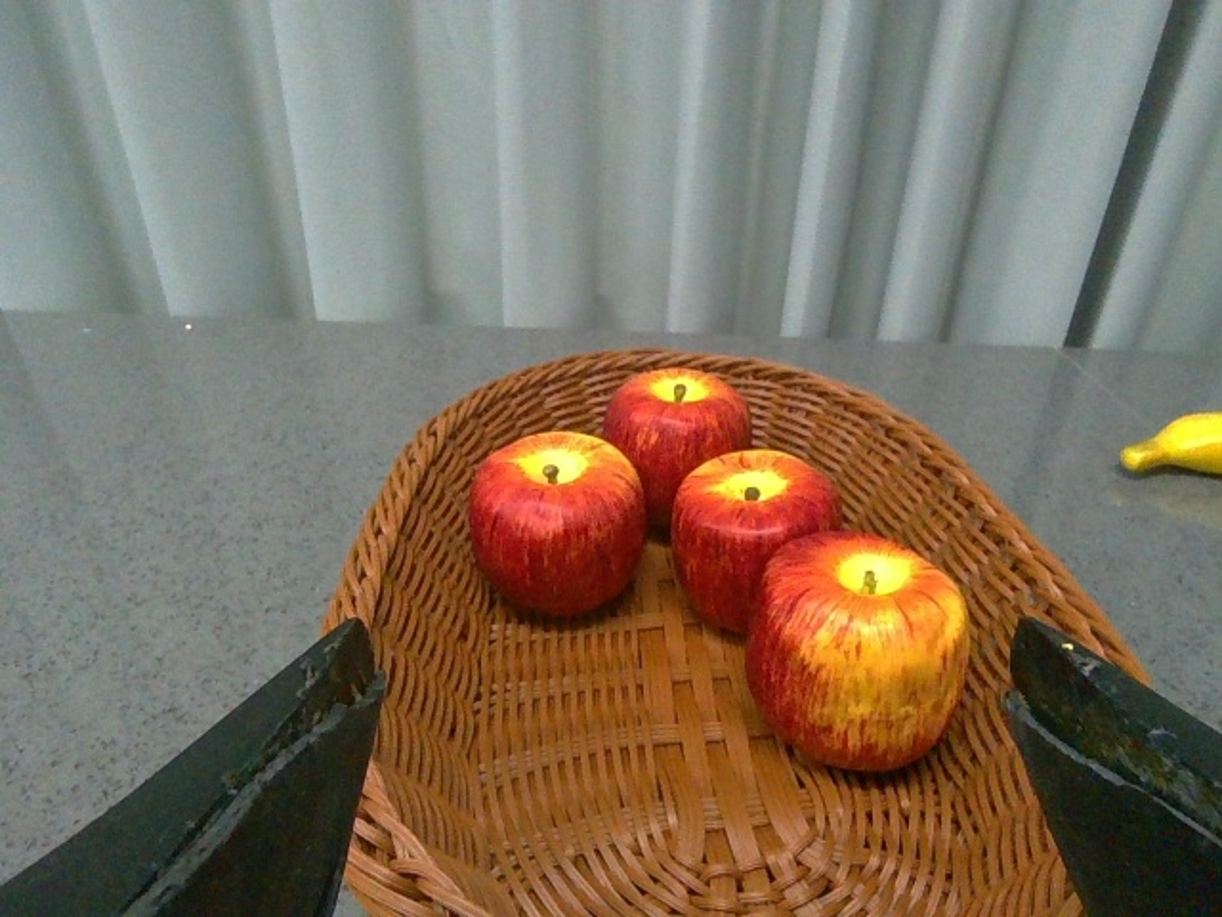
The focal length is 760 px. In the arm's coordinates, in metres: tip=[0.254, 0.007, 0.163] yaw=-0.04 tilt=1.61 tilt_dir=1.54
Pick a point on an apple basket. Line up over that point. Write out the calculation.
Apple basket: at (421, 495)
Where the gripper would land: below the image
Error right in the image ≈ -0.082 m
Error up in the image ≈ 0.182 m
Image right, in the arm's axes = (cos(yaw), sin(yaw)) = (cos(-0.04), sin(-0.04)) = (0.999, -0.040)
Image up, in the arm's axes = (-sin(yaw), cos(yaw)) = (0.040, 0.999)
Move = error right * image right + error up * image up = -0.082 * (0.999, -0.040) + 0.182 * (0.040, 0.999) = (-0.075, 0.185) m
Target = tip + move = (0.254, 0.007) + (-0.075, 0.185) = (0.179, 0.192) m
Distance to move = sqrt((-0.075)^2 + 0.185^2) = 0.200 m
Lined up before the move (within 0.02 m)? 0.200 >= 0.02, so no
